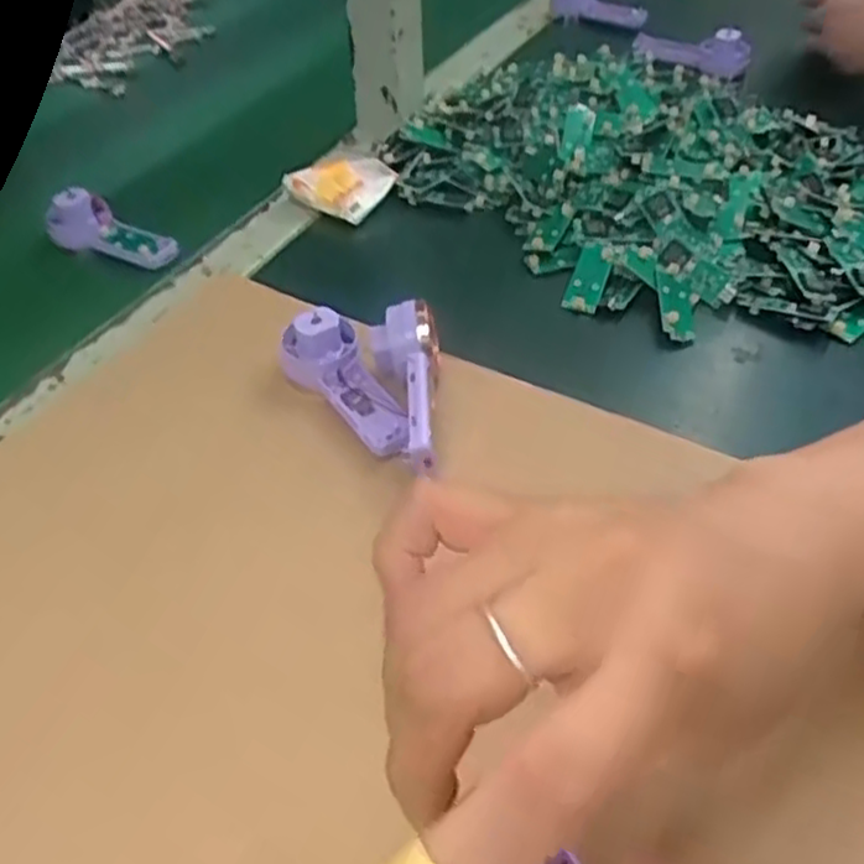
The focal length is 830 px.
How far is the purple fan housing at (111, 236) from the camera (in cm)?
51.8
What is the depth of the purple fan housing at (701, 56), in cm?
71.2
